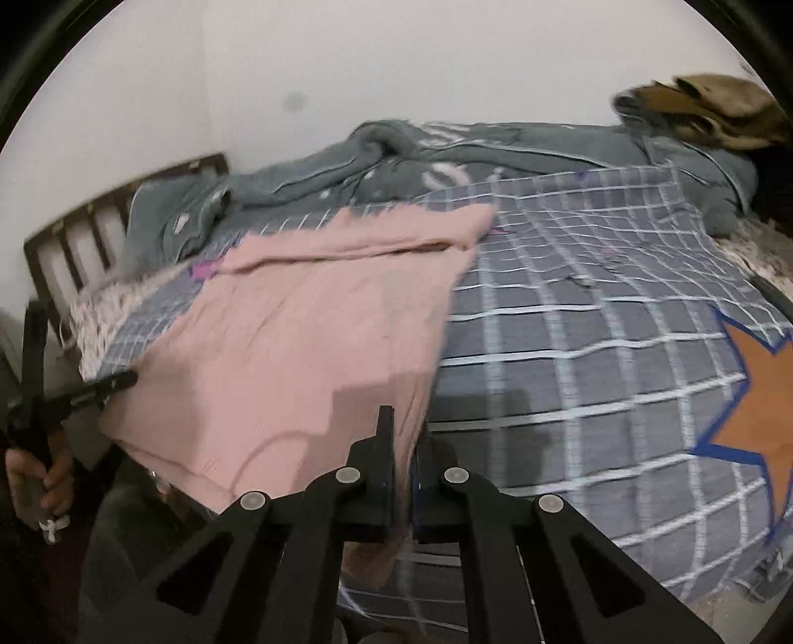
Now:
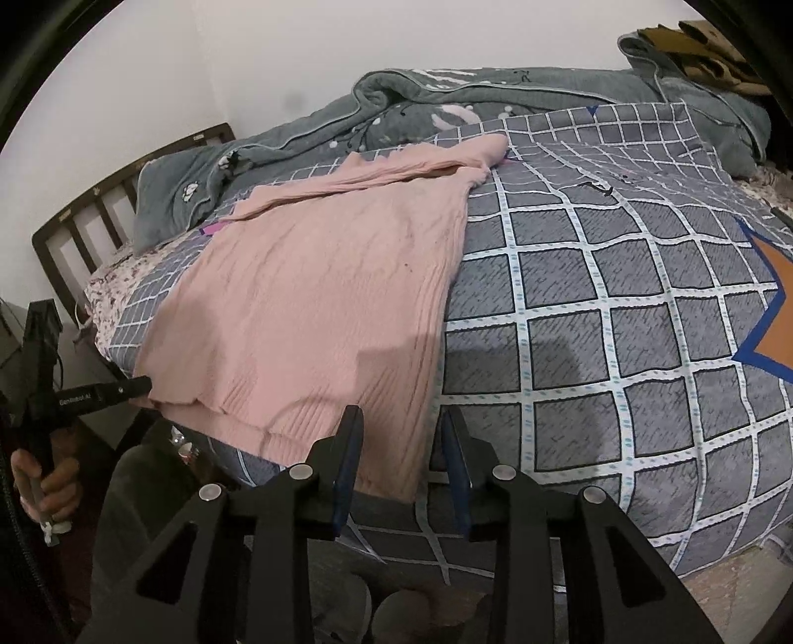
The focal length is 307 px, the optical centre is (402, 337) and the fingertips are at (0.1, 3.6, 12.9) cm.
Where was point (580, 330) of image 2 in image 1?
[546, 436]
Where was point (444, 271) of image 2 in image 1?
[427, 370]
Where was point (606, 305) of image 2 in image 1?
[572, 415]
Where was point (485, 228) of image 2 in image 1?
[467, 329]
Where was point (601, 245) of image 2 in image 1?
[575, 354]
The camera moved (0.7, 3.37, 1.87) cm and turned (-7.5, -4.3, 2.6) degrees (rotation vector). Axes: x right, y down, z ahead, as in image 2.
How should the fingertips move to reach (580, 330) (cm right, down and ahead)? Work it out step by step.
Same point in image 1: (546, 436)
Lens distortion: too large to triangulate
Estimated depth ≈ 12.5 cm
Right of the camera ≈ 8.2 cm
Down from the camera ≈ -0.4 cm
Offset = (right, down, depth) - fingertips = (8.2, -0.4, 12.5) - (0.1, 3.6, 12.9) = (8.1, -4.0, -0.4) cm
If I closed now, would that point be between the fingertips? no
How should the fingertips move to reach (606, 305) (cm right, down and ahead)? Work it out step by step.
Same point in image 1: (572, 415)
Lens distortion: too large to triangulate
Estimated depth ≈ 12.3 cm
Right of the camera ≈ 9.8 cm
Down from the camera ≈ -1.5 cm
Offset = (right, down, depth) - fingertips = (9.8, -1.5, 12.3) - (0.1, 3.6, 12.9) = (9.7, -5.1, -0.6) cm
If I closed now, would that point be between the fingertips? no
